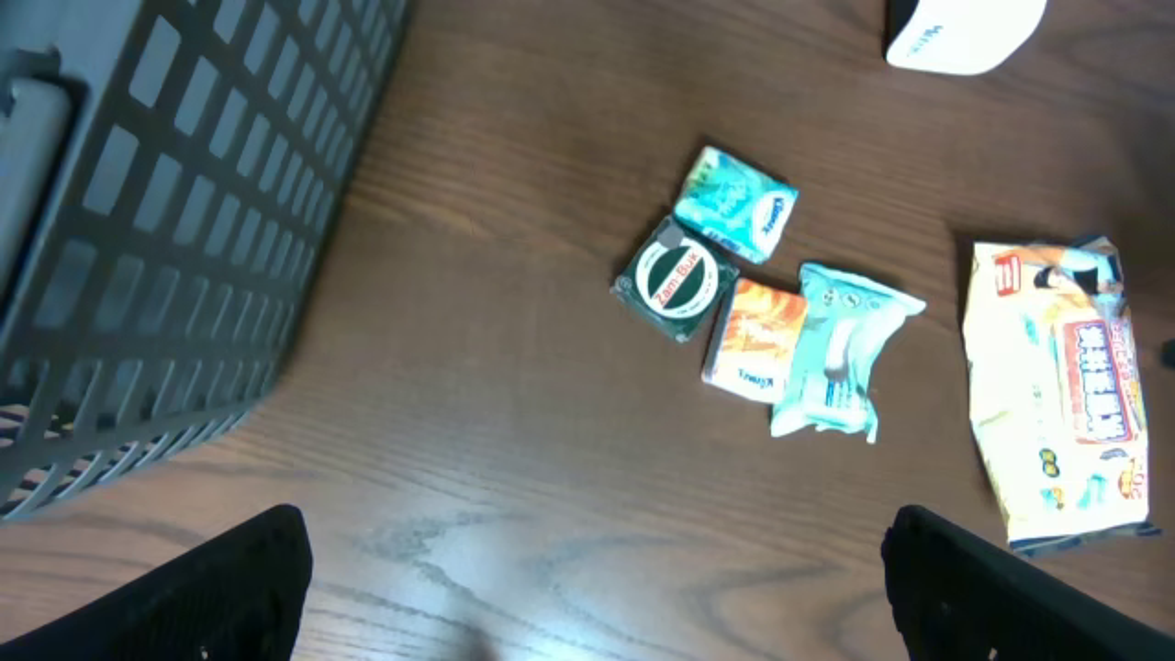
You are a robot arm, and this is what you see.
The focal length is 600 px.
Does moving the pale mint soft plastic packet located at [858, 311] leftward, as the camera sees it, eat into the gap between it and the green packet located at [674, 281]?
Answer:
yes
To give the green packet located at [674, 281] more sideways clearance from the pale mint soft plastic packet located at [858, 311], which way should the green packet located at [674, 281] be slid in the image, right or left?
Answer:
left
